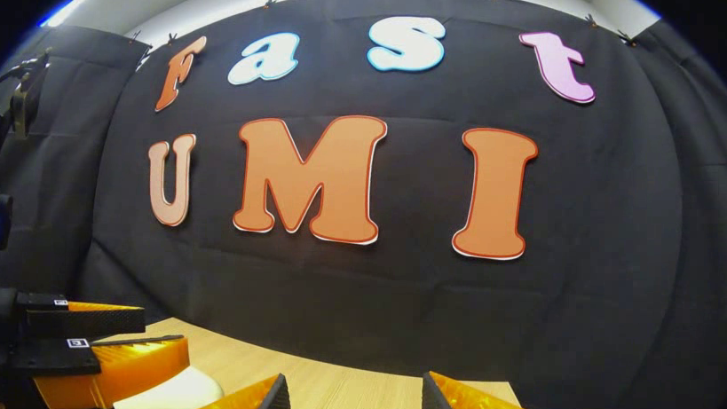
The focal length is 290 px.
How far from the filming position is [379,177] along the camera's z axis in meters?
0.581

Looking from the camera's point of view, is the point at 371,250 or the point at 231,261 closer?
the point at 371,250

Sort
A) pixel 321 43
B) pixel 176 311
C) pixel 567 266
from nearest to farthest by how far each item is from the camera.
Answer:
pixel 567 266 → pixel 321 43 → pixel 176 311

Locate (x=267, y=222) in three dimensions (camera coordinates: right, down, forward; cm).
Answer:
(-22.7, 4.3, 64.6)

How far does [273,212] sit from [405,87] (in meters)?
0.445

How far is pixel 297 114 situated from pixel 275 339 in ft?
2.165

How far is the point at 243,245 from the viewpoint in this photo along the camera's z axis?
66.9 cm

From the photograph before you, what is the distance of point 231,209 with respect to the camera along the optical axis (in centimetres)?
68.1

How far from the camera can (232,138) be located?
689mm

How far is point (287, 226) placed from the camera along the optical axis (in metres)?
0.635

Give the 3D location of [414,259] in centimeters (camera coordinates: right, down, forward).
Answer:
(10.4, 12.4, 55.9)

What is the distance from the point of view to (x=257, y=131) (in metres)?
0.665

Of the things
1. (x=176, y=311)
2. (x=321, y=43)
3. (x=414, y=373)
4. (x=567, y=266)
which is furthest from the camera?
(x=176, y=311)

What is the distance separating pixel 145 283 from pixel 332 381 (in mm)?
815

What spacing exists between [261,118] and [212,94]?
0.252m

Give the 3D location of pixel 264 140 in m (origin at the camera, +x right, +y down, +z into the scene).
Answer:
(-0.237, -0.186, 0.656)

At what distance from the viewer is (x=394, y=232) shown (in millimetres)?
570

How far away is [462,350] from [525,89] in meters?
0.687

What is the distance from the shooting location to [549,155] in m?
0.496

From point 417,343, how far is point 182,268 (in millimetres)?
733

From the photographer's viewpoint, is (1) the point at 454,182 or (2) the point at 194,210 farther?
(2) the point at 194,210

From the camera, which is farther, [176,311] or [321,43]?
[176,311]

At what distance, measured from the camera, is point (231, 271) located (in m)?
0.682
